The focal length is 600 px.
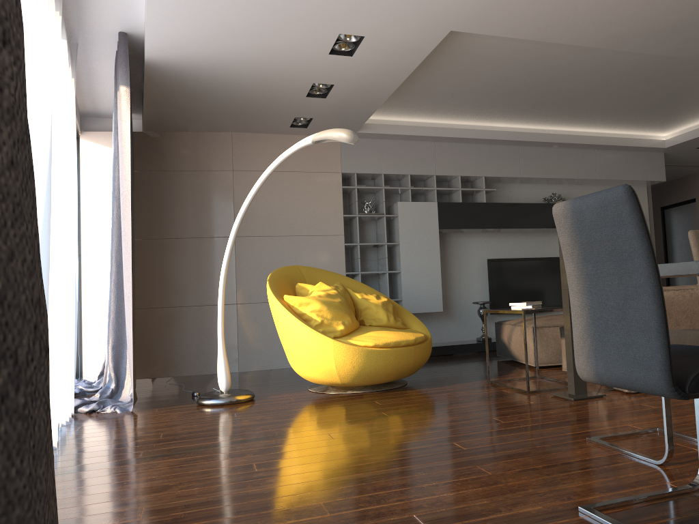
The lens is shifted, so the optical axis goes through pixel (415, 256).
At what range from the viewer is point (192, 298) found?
20.0 ft

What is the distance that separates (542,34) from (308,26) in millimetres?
1632

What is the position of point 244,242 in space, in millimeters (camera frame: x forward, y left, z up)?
(6252, 1786, 140)

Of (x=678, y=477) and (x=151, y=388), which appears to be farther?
(x=151, y=388)

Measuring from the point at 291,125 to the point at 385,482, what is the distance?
15.4ft

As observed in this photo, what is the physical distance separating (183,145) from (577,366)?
213 inches

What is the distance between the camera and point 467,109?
21.4 feet

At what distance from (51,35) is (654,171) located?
23.7ft

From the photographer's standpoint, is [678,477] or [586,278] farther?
[678,477]

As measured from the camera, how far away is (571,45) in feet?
16.2

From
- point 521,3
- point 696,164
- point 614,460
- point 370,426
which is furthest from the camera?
point 696,164

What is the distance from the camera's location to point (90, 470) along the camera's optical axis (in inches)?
104

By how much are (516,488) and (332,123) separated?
476 centimetres

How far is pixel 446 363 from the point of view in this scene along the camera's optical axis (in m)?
6.05

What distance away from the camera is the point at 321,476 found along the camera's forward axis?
238 centimetres

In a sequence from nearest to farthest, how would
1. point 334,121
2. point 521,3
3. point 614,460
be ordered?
point 614,460 → point 521,3 → point 334,121

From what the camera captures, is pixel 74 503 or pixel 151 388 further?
pixel 151 388

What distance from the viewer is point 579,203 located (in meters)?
1.75

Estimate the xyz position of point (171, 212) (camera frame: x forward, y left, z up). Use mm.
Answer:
(6124, 2487, 444)

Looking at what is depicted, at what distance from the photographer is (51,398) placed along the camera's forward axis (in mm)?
2899

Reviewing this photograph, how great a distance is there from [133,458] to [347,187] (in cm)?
427

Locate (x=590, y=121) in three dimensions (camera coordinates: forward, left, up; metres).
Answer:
(7.23, -2.10, 1.62)

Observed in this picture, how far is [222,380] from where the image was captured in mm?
4315
